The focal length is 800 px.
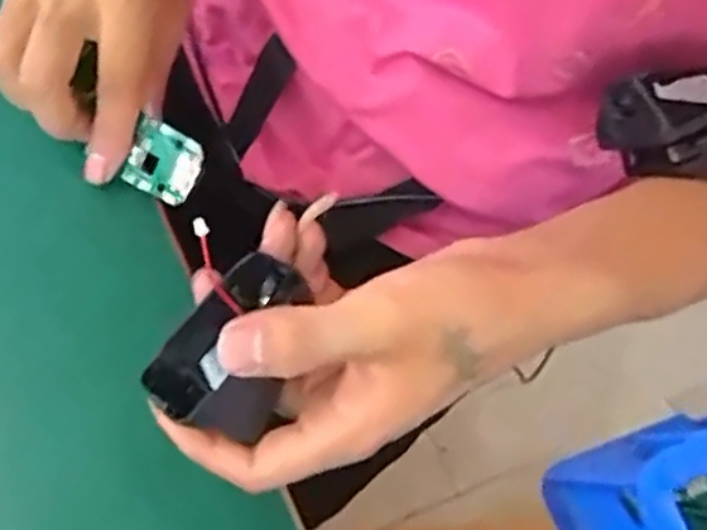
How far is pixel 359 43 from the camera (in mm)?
434

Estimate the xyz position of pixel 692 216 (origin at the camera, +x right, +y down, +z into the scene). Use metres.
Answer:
(0.122, -0.019, 0.333)

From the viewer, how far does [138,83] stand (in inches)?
13.10

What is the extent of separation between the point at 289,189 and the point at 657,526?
0.266 m

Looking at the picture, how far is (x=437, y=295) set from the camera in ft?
0.912

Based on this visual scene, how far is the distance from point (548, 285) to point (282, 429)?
4.12 inches

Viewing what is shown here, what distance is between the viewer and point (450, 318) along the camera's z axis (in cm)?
27.6

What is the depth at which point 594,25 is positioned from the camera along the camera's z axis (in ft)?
1.166

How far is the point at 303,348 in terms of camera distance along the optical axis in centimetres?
26.5

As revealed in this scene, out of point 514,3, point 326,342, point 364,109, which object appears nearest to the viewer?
point 326,342

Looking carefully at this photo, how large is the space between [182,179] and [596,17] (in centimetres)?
18.1

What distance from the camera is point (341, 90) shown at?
1.461 feet

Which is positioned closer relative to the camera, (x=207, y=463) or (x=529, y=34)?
(x=207, y=463)

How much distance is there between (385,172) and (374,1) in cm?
9.4

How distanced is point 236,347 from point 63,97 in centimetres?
14.1

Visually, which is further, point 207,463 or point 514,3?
point 514,3

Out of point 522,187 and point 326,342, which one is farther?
point 522,187

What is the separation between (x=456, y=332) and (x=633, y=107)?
13.5 cm

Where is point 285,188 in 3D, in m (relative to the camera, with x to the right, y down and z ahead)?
(-0.042, -0.046, 0.483)

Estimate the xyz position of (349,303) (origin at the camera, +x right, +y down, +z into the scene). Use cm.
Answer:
(-0.3, 1.3, 27.1)

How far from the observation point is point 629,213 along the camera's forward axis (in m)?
0.334

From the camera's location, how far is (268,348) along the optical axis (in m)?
0.262

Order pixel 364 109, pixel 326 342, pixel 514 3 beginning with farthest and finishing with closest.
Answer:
pixel 364 109
pixel 514 3
pixel 326 342
